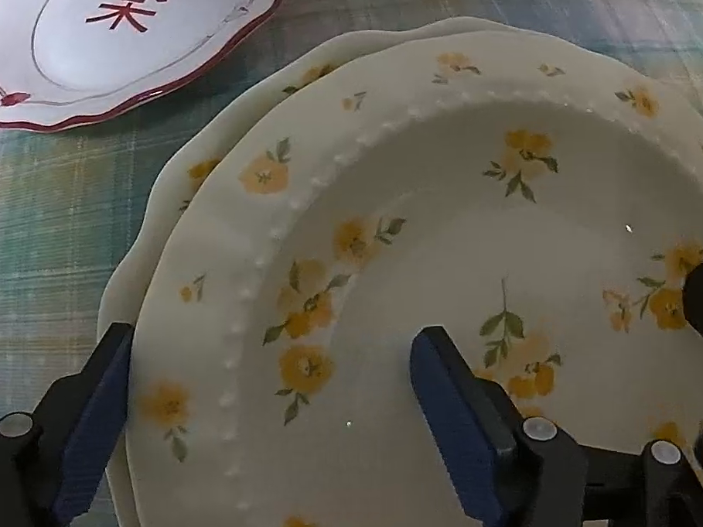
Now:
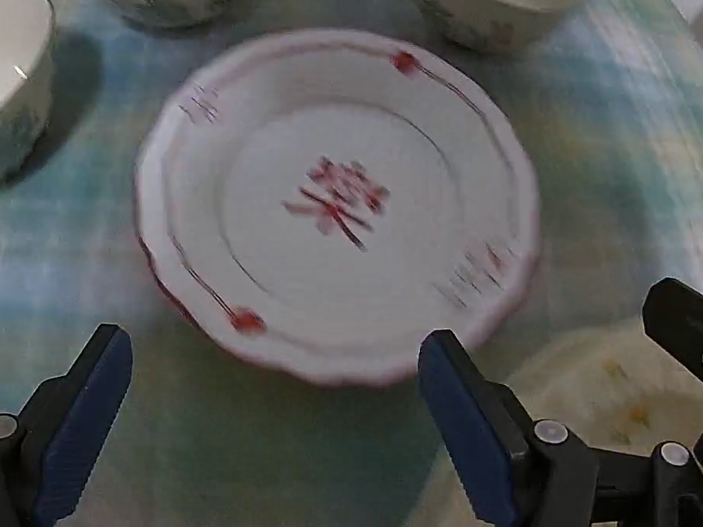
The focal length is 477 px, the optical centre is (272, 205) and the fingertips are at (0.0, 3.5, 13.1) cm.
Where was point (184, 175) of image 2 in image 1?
[0, 18]
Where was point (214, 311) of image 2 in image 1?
out of view
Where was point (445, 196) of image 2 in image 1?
out of view
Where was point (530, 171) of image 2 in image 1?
out of view
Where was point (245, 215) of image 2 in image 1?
[53, 35]
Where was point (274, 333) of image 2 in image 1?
[33, 101]
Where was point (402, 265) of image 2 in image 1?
[176, 29]
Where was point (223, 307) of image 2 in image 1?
[1, 95]
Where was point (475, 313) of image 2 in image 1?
[216, 39]
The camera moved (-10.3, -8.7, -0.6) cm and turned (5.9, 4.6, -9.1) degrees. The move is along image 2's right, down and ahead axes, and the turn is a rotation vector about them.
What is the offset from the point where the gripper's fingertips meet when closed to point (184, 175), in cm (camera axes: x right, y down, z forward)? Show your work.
In image 1: (0, 18)
Lens distortion: too large to triangulate
Depth ≈ 20.9 cm
Right of the camera = (x - centre x) · depth / focal length = (184 - 272) · 20.9 / 477 = -3.9 cm
Down from the camera = (y - centre y) · depth / focal length = (175 - 205) · 20.9 / 477 = -1.3 cm
Offset = (right, down, depth) - fingertips = (-3.9, -1.3, 20.9) - (0.0, 3.5, 13.1) = (-3.9, -4.8, 7.8) cm
Would the fingertips close on that exact spot? no
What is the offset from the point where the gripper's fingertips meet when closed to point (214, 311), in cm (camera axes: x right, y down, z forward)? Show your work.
In image 1: out of view, so can't triangulate
Depth ≈ 17.2 cm
Right of the camera = (x - centre x) · depth / focal length = (214 - 272) · 17.2 / 477 = -2.1 cm
Down from the camera = (y - centre y) · depth / focal length = (311 - 205) · 17.2 / 477 = 3.8 cm
Offset = (right, down, depth) - fingertips = (-2.1, 3.8, 17.2) - (0.0, 3.5, 13.1) = (-2.1, 0.3, 4.1) cm
Would the fingertips close on that exact spot? no
